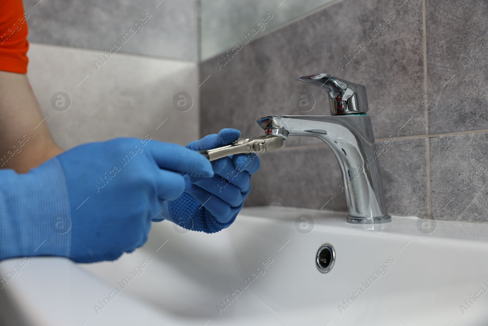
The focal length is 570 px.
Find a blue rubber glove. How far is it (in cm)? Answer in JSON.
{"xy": [214, 190], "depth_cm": 55.5}
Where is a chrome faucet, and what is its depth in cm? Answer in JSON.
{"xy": [343, 144], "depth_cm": 60.8}
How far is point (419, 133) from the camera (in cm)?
62.6
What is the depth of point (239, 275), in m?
0.671
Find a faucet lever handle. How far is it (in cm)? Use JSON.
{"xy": [340, 93], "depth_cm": 60.2}
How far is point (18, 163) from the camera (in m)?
0.753
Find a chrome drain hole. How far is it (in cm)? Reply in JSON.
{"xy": [325, 258], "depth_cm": 59.8}
